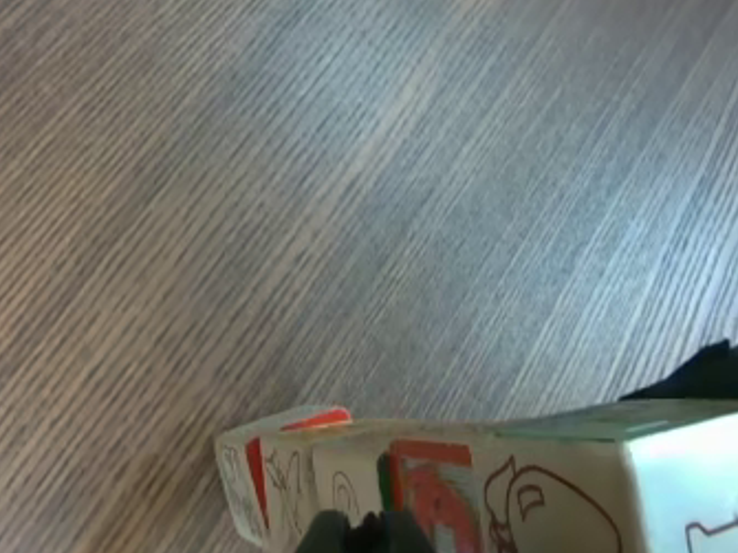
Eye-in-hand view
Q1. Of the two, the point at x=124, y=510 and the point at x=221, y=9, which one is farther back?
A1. The point at x=221, y=9 is farther.

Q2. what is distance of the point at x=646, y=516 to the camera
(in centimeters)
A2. Looks like 7.2 cm.

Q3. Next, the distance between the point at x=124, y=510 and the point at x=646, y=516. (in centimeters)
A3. My estimate is 15.6 cm.

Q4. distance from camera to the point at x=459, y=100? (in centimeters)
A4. It's roughly 26.2 cm from the lens.

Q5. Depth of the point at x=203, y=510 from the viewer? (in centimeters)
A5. Around 19.9 cm.

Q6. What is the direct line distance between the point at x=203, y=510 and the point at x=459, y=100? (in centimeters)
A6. Around 16.5 cm.

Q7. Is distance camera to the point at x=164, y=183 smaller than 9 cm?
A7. nope

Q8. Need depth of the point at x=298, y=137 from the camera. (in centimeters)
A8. Close to 23.1 cm.

